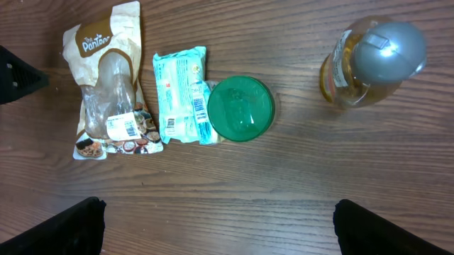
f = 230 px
Of the two objects, the white barcode label located at x=122, y=125 and the green-lidded jar located at x=242, y=105, the one with the shorter real length is the white barcode label.
The green-lidded jar located at x=242, y=105, compared to the white barcode label located at x=122, y=125, appears on the right side in the image.
the white barcode label located at x=122, y=125 is the destination; in depth from the camera, the green-lidded jar located at x=242, y=105 goes farther
